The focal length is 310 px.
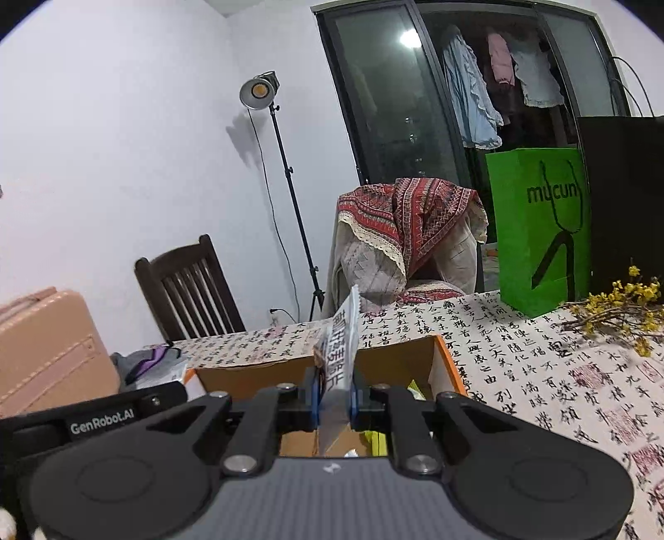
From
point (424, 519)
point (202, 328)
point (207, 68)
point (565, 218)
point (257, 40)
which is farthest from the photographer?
point (257, 40)

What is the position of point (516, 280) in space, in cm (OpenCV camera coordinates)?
(30.8, -3.2, 45.3)

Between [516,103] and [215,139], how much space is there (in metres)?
2.652

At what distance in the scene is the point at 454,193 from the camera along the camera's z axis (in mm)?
1011

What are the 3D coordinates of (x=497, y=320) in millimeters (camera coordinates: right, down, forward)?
(269, 33, 455)

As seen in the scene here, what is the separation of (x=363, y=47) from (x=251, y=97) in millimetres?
876

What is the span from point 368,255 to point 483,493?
1033mm

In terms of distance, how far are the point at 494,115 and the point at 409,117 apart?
0.878m

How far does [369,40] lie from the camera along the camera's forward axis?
1478 millimetres

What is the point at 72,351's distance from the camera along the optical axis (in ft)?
1.275

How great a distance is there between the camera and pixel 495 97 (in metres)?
1.980

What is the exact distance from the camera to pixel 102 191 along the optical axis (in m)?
0.657

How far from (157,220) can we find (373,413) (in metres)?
1.048

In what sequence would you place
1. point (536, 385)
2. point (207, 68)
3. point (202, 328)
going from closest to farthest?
point (536, 385) < point (202, 328) < point (207, 68)

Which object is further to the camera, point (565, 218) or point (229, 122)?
point (229, 122)

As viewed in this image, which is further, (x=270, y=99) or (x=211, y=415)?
(x=270, y=99)

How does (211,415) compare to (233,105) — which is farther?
(233,105)

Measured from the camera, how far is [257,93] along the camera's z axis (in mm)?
1314

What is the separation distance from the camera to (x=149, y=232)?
0.851 metres

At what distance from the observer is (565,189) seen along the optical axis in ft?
1.200

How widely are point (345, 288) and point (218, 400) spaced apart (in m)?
1.092

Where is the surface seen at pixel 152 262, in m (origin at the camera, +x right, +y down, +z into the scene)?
(-0.542, -0.111, 0.808)

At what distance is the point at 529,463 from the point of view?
0.158 feet
